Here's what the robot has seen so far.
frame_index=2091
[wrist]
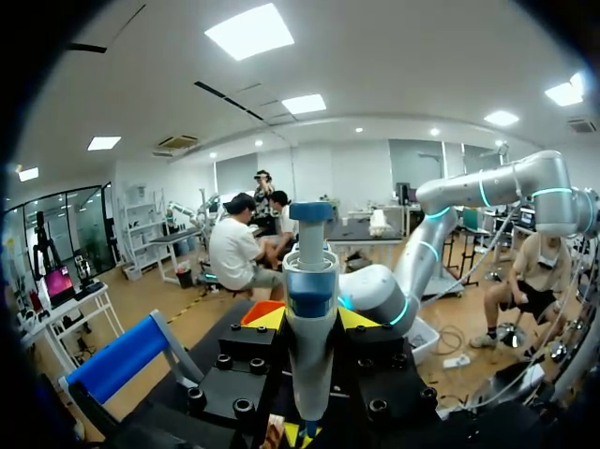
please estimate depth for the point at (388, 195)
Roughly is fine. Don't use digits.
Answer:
Sixteen feet.
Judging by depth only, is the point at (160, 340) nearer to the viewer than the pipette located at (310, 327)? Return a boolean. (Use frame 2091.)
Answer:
False
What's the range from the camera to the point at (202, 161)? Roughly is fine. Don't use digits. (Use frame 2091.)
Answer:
Sixteen feet.
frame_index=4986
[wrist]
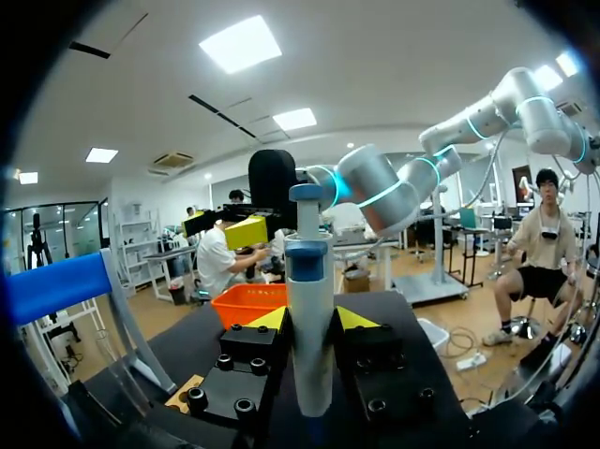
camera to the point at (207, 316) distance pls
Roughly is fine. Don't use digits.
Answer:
Two feet.
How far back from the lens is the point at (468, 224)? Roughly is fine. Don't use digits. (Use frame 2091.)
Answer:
Six feet.
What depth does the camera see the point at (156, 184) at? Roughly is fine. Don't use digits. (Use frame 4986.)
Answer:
Thirteen feet.
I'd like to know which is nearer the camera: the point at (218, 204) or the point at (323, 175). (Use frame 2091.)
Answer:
The point at (218, 204).
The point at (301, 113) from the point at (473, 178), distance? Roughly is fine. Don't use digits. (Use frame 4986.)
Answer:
Seventeen feet.
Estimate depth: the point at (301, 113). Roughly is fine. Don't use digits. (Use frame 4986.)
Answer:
Nine feet.
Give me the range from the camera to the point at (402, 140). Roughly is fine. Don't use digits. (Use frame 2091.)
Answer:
Fifteen feet.
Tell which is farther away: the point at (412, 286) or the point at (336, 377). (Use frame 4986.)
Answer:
The point at (412, 286).
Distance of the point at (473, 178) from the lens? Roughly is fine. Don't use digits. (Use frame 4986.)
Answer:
Fourteen feet.
